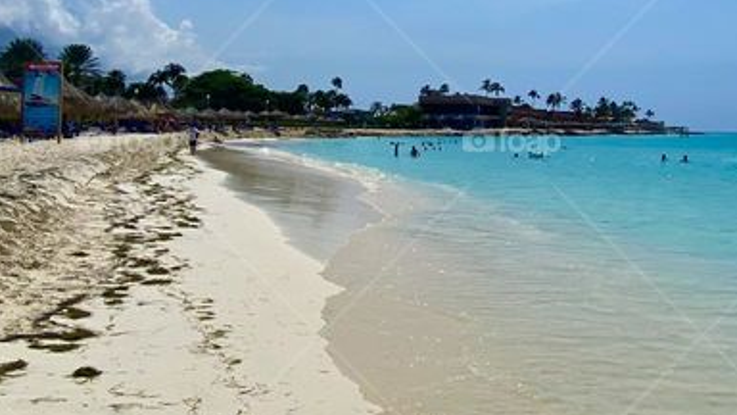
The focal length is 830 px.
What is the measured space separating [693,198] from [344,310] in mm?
22865

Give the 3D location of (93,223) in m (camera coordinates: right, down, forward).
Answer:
(-5.01, 0.22, 16.36)

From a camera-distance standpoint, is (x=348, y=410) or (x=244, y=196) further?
(x=244, y=196)

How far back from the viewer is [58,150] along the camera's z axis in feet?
106

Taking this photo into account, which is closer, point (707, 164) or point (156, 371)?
point (156, 371)

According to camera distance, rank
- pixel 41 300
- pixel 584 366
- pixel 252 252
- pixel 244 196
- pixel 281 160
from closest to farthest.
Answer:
1. pixel 584 366
2. pixel 41 300
3. pixel 252 252
4. pixel 244 196
5. pixel 281 160

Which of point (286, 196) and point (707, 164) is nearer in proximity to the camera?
point (286, 196)

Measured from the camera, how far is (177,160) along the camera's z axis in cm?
4485

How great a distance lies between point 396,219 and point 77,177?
834cm

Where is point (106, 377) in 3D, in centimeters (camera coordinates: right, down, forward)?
(-195, 125, 688)

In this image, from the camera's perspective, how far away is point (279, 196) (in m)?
26.6

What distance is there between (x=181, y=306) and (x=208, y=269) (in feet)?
8.17

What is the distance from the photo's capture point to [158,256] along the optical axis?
42.6 feet

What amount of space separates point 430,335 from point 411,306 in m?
1.47

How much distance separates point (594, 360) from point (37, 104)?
149 feet

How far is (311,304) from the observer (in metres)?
10.5

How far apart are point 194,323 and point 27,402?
8.71ft

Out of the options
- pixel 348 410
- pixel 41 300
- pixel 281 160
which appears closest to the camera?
pixel 348 410

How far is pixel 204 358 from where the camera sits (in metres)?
7.61

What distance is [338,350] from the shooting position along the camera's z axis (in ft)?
27.6

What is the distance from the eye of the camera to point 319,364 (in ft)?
25.7

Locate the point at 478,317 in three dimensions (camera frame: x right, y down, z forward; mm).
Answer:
(1335, 1275, 9961)

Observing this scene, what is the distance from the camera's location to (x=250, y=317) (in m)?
9.37
